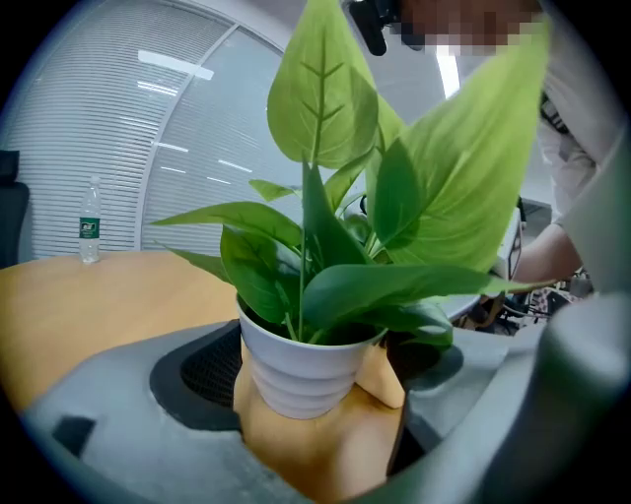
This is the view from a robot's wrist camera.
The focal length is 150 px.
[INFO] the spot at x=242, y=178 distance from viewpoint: 77 cm.
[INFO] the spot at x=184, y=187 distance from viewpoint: 56 cm.
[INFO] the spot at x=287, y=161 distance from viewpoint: 97 cm.
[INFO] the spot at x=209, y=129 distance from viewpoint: 56 cm.
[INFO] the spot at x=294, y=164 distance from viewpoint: 102 cm.
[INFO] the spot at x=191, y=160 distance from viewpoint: 55 cm.
